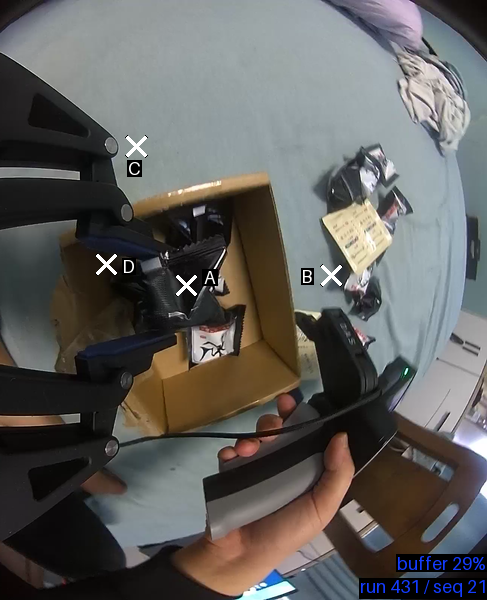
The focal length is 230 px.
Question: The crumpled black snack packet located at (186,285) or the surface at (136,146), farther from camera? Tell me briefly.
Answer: the surface at (136,146)

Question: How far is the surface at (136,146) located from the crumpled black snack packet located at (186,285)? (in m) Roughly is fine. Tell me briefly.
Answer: Estimated: 0.15 m.

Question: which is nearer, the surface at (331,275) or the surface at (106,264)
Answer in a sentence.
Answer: It's the surface at (106,264).

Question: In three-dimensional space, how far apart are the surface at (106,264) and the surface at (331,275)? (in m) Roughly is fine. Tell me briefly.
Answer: Looks like 0.24 m.

